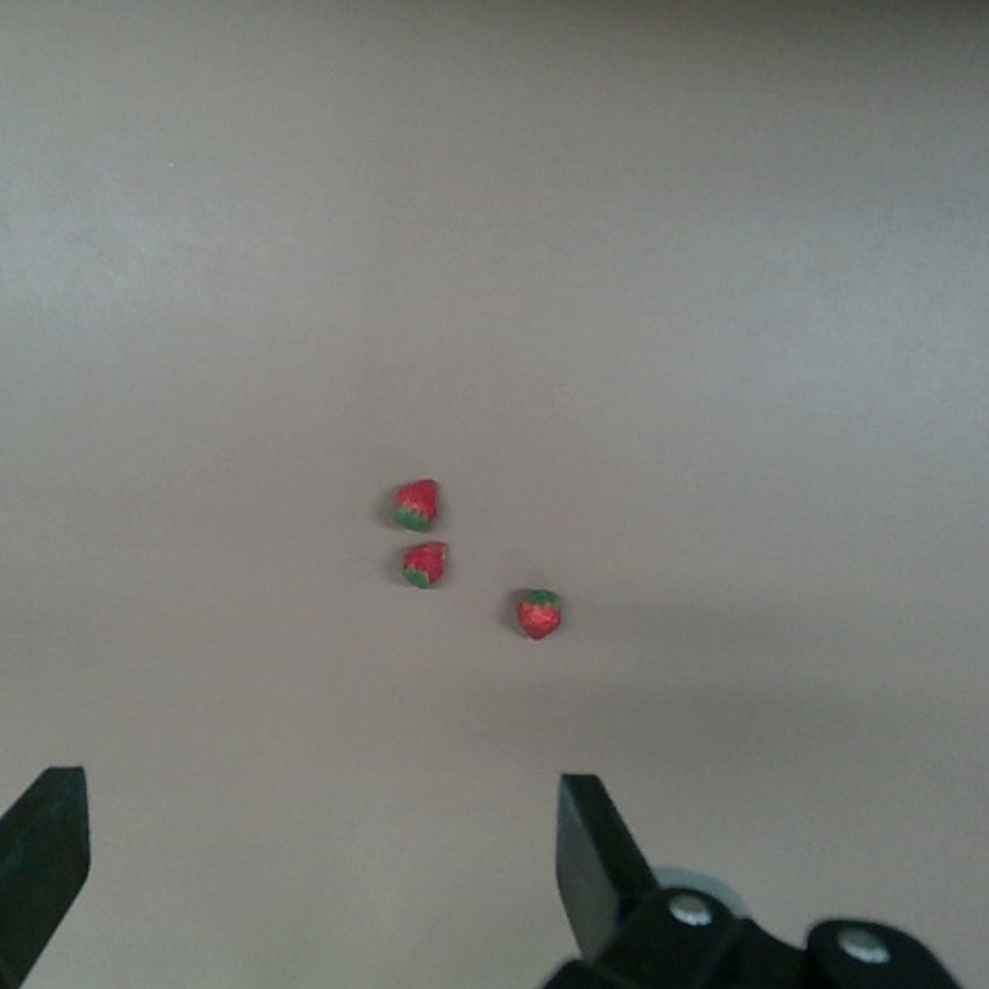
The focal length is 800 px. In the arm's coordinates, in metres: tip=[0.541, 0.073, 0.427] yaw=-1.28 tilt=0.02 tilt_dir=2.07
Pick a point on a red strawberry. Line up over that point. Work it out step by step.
Red strawberry: at (538, 606)
Going straight down, the gripper lands at: (372, 509)
Offset right in the image: about 0.119 m
Offset up in the image: about -0.069 m
Image right, in the arm's axes = (cos(yaw), sin(yaw)) = (cos(-1.28), sin(-1.28)) = (0.287, -0.958)
Image up, in the arm's axes = (-sin(yaw), cos(yaw)) = (0.958, 0.287)
Move = offset right * image right + offset up * image up = 0.119 * (0.287, -0.958) + (-0.069) * (0.958, 0.287) = (-0.032, -0.134) m
Goal = tip + move = (0.541, 0.073) + (-0.032, -0.134) = (0.509, -0.061) m
Distance to move = sqrt((-0.032)^2 + (-0.134)^2) = 0.138 m
Lined up to begin with (within 0.02 m)? 0.138 >= 0.02, so no
